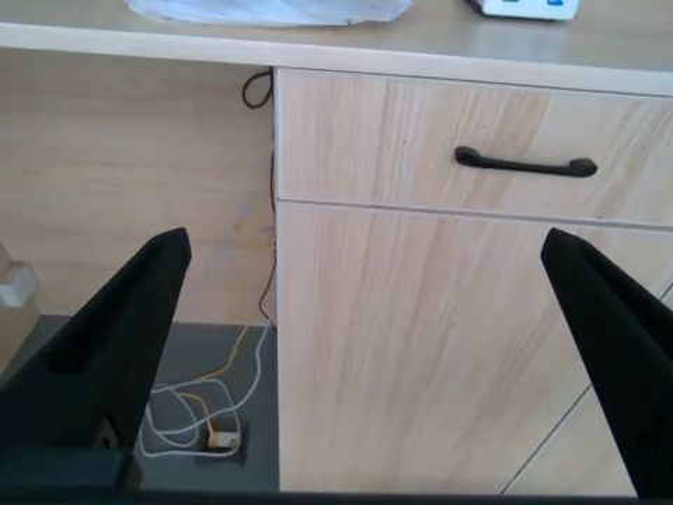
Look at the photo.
point <154, 472> z distance from camera: 1077 mm
point <429, 241> distance from point <154, 472>: 948 mm
point <41, 234> depth value: 1164 mm
estimated depth of point <429, 241>: 485 mm
distance between point <72, 229> and point <502, 80>: 1111 mm
d(point <128, 181>, point <41, 234>): 316 mm
depth reading for point <213, 31>: 362 mm
